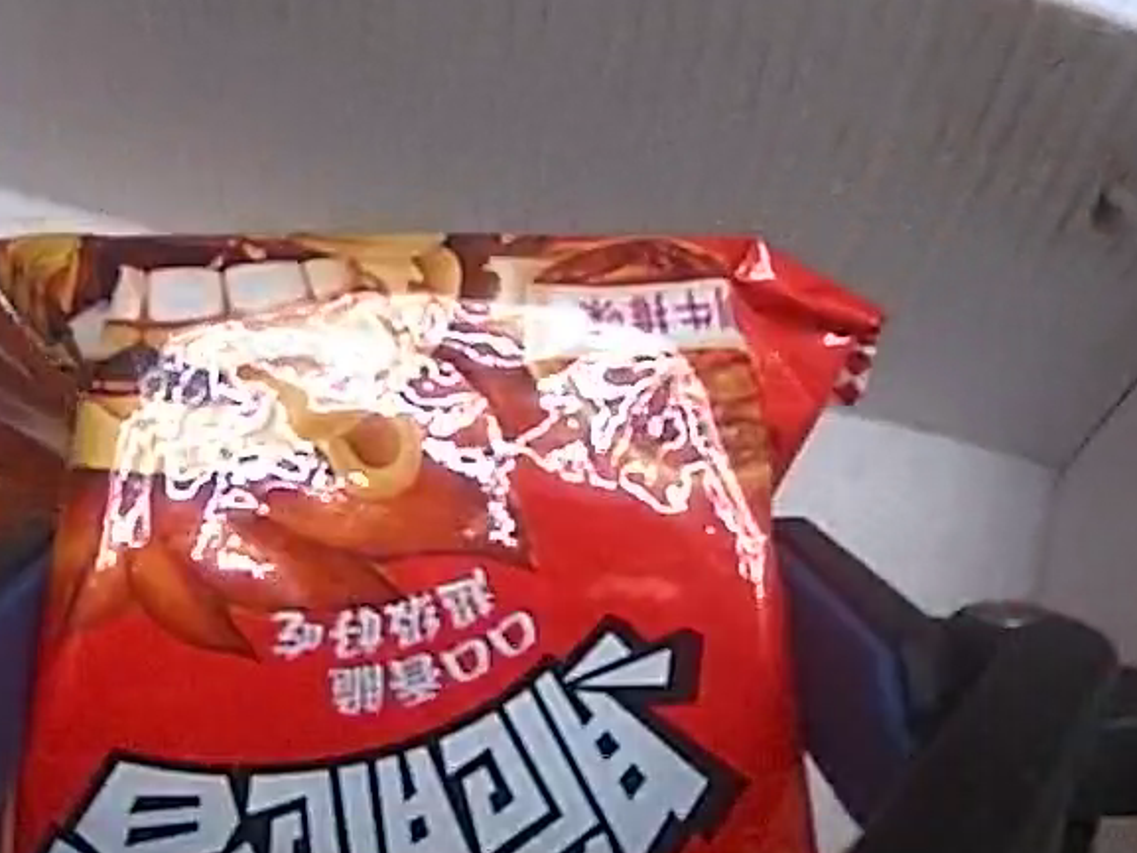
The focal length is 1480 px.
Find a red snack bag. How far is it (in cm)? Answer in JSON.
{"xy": [416, 599], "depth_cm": 12.3}
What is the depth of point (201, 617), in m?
0.123
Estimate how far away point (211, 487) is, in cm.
12.7
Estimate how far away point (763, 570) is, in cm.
12.4
